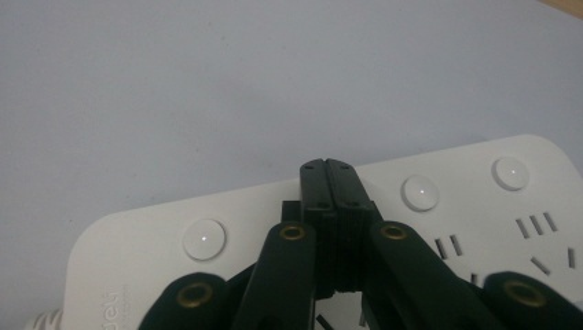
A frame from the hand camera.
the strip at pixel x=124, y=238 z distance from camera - 0.10 m
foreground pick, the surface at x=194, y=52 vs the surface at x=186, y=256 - the surface at x=186, y=256
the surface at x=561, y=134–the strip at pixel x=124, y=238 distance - 0.23 m
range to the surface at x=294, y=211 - 0.09 m
